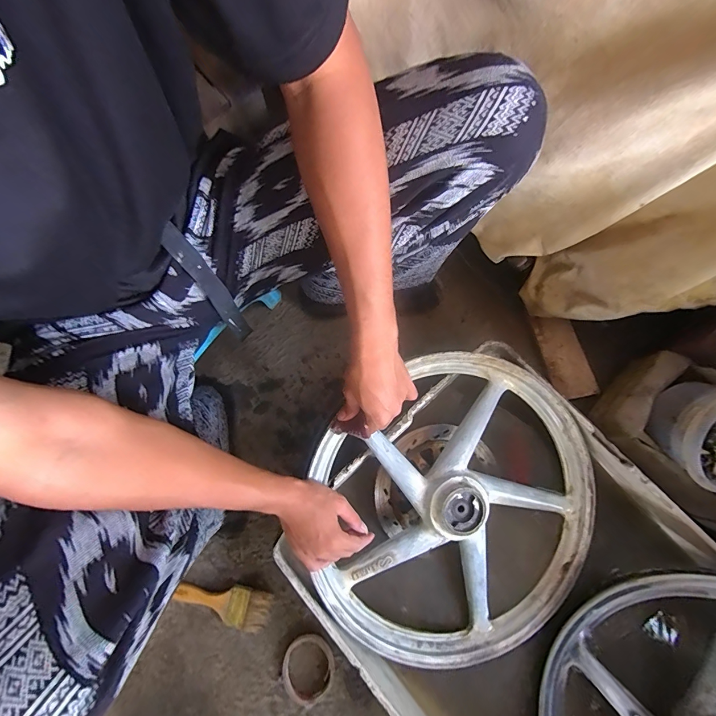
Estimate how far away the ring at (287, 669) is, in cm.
55.9
